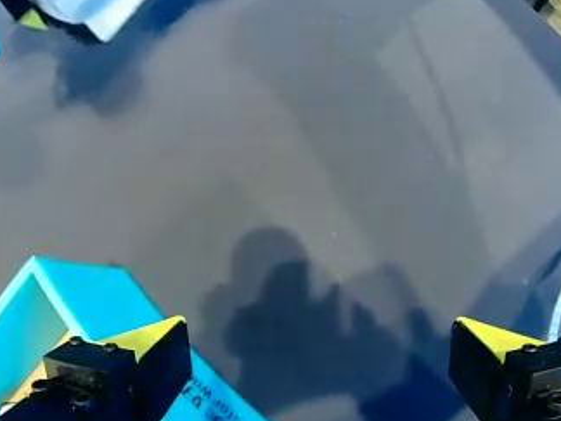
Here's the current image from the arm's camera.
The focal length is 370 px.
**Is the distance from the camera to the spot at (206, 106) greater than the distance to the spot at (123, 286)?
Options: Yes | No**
Yes

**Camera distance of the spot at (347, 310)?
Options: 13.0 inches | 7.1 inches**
13.0 inches

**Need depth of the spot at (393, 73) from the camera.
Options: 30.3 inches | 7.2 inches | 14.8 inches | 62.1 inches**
14.8 inches

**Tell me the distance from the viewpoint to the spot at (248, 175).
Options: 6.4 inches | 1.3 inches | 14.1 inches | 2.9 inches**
14.1 inches

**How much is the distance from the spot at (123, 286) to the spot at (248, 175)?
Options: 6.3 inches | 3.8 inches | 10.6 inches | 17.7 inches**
6.3 inches

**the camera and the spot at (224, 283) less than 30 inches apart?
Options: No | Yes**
Yes

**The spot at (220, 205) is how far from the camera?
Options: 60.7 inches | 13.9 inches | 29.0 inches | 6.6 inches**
13.9 inches

